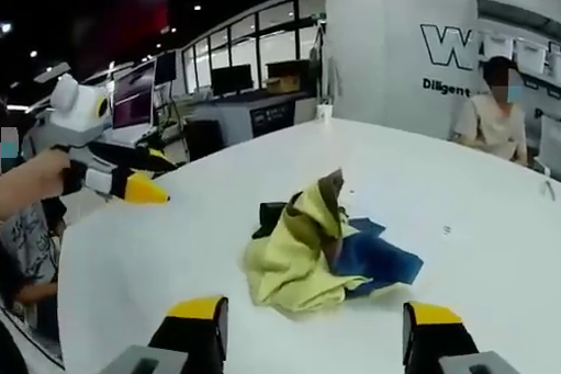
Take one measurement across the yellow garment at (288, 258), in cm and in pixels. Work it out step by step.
Real size ≈ 14.9 cm
Endpoints: (247, 277), (354, 230)
Apparent size = √((354 - 247)² + (277 - 230)²) = 117 px
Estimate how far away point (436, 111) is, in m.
2.07
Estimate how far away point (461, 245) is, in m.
0.31
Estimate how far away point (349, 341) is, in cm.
20.4
